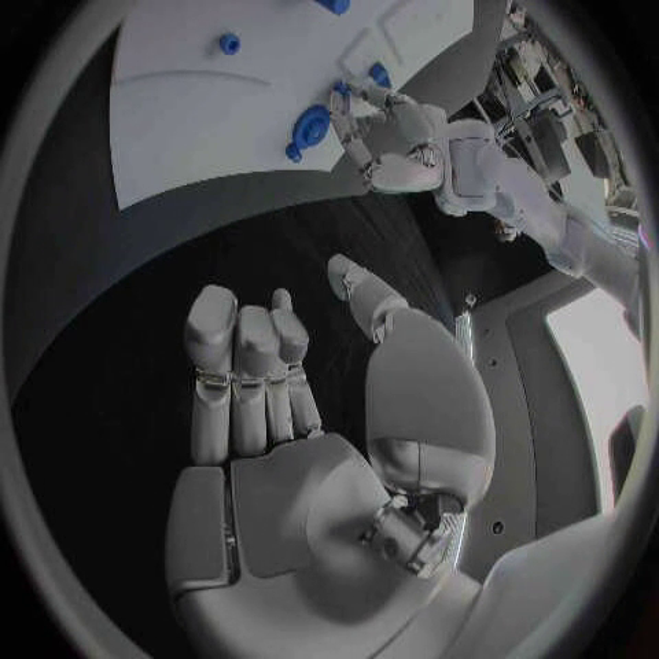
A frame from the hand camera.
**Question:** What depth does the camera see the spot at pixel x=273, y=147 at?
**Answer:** Around 8.0 in.

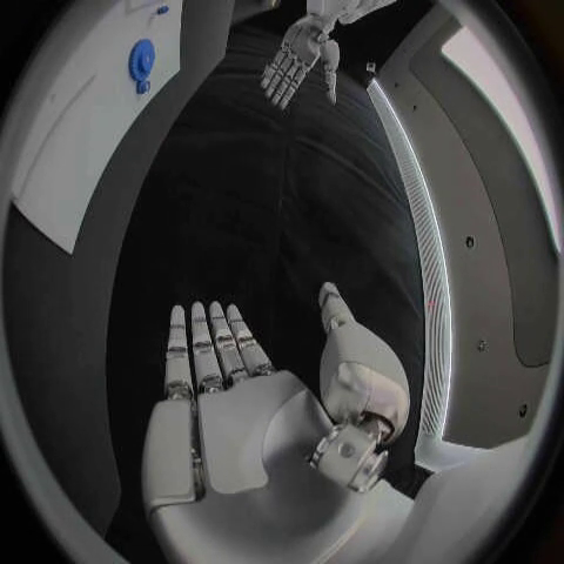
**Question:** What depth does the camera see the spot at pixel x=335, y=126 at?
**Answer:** Around 37.0 in.

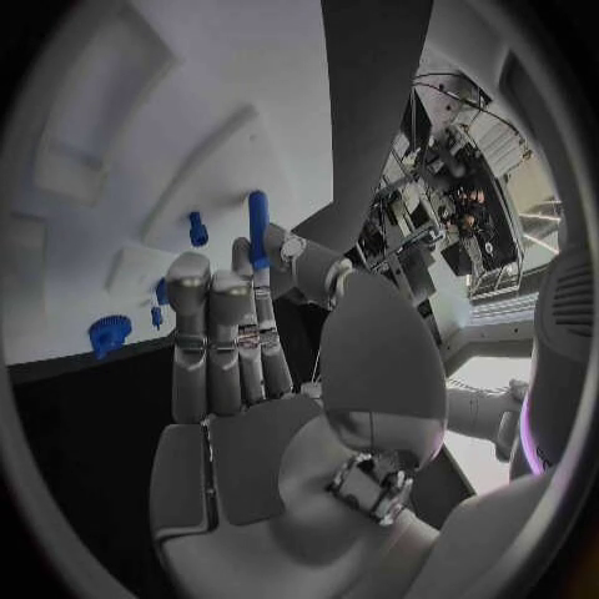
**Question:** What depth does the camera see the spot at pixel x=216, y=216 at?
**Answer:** Around 4.8 in.

